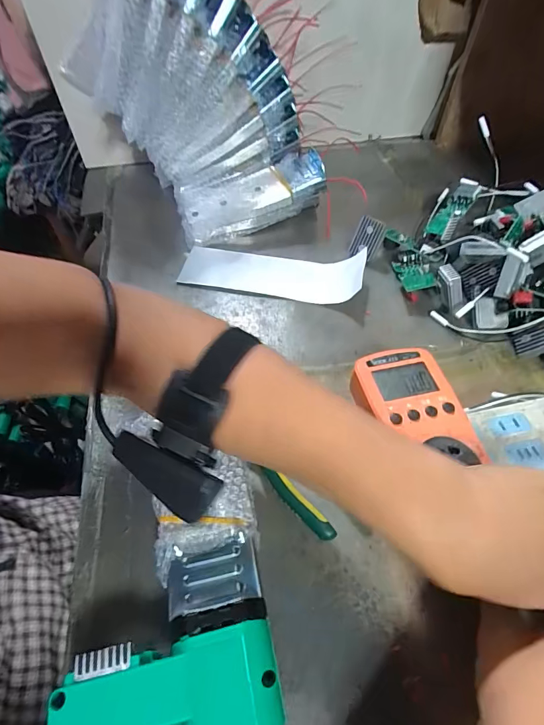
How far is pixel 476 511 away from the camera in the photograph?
0.616 feet

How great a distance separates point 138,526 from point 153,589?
44mm

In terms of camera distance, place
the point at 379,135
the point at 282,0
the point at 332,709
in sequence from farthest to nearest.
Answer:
the point at 379,135, the point at 282,0, the point at 332,709

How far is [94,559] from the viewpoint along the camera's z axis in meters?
0.278

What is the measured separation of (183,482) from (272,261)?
317mm

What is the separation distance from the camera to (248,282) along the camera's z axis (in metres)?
0.440

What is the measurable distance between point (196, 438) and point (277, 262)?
11.69 inches

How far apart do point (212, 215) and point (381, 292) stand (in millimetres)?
231

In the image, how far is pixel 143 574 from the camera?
27.2 cm

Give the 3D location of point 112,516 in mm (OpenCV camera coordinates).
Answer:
(-123, 119, 293)

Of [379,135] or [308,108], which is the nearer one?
[308,108]

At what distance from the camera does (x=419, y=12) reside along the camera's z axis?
0.483m

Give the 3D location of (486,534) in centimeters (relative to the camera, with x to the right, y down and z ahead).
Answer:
(10.6, 8.5, 18.7)

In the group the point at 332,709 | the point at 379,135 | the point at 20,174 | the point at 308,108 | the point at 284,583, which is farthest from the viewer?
the point at 20,174

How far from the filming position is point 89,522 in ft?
0.964

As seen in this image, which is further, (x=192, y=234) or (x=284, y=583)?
(x=192, y=234)

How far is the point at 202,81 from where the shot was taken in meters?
0.429

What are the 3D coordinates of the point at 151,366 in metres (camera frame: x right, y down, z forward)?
(-0.067, 0.002, 0.211)

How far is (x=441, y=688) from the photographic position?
23.7 centimetres

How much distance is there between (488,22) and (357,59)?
0.166m

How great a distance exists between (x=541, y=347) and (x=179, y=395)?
13.78 inches

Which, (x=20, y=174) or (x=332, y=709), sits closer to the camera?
(x=332, y=709)

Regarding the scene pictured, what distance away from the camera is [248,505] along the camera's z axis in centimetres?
27.6
